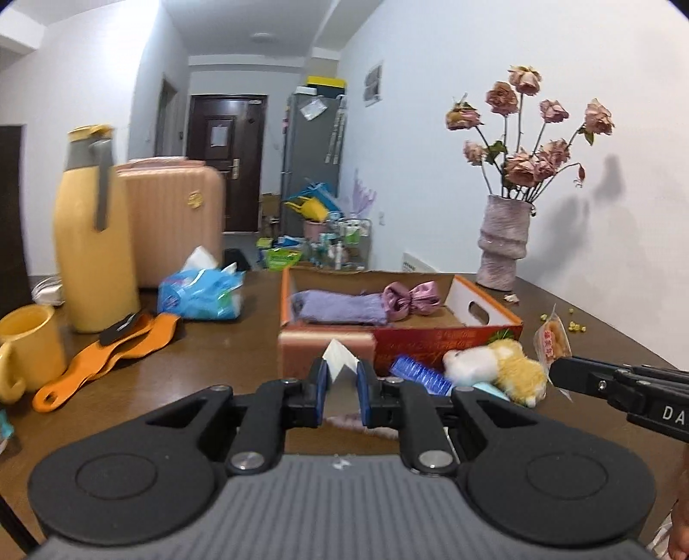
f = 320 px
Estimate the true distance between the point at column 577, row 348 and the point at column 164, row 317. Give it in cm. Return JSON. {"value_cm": 73.8}
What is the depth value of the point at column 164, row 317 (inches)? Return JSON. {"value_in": 17.5}
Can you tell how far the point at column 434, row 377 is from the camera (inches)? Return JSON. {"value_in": 12.9}
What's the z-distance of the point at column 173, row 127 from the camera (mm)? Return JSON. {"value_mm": 3494}
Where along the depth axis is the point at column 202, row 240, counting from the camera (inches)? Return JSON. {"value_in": 22.0}
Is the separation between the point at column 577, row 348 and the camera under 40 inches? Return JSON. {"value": true}
